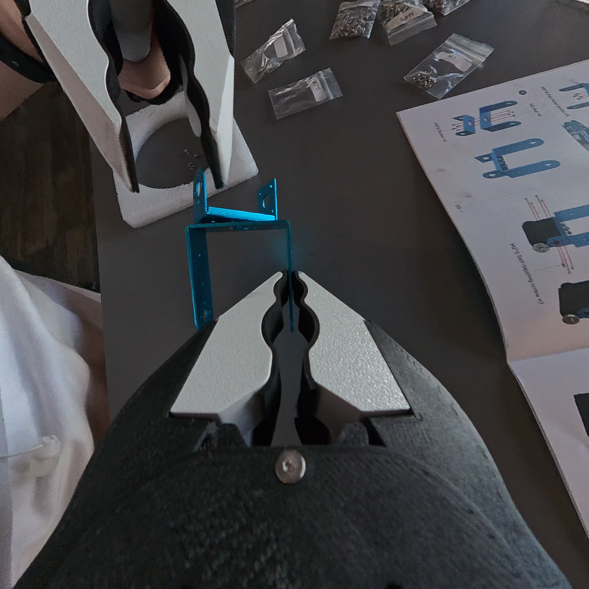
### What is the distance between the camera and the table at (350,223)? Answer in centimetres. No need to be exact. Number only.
18

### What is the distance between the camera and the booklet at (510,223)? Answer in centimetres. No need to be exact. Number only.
16

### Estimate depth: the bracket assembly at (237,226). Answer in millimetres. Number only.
136

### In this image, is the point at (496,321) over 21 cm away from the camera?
No

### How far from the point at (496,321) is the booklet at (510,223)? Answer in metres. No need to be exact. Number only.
0.06

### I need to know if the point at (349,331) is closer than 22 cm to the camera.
Yes

